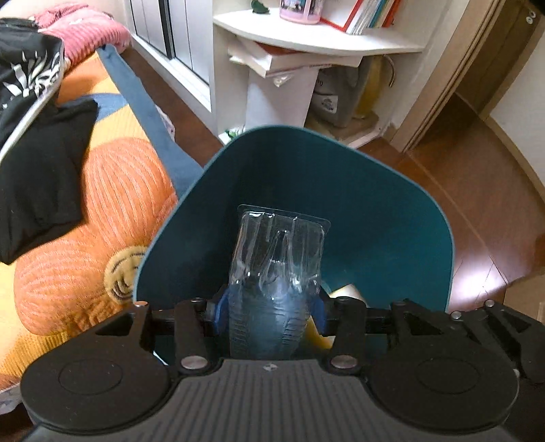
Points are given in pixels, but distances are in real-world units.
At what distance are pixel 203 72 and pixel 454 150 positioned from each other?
3.751 feet

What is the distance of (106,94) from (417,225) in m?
0.460

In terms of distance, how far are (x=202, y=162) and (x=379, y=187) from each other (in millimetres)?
631

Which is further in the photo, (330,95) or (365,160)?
(330,95)

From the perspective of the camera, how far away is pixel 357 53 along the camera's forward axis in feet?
1.319

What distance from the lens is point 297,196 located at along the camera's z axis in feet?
0.993

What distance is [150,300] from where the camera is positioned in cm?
15.8

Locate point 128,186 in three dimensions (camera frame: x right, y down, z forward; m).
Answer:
(-0.153, -0.044, 0.245)

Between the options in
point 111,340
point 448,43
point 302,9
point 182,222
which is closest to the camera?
point 111,340

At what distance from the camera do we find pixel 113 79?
12.53 inches

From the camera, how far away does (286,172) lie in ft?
0.892

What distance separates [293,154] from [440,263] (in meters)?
0.178

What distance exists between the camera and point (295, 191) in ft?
0.970

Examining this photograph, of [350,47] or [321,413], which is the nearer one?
[321,413]

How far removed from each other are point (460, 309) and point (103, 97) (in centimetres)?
104.8

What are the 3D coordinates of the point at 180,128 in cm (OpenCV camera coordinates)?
(-31.3, -34.4, 80.9)

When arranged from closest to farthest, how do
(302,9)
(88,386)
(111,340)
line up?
(88,386) → (111,340) → (302,9)

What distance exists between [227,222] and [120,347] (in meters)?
0.217

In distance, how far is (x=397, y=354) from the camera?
0.058 metres

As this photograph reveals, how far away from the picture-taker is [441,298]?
6.76 inches

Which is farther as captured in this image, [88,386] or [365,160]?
[365,160]

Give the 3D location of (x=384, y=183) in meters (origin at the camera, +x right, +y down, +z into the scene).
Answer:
(0.113, -0.043, 0.232)

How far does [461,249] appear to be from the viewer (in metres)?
0.718
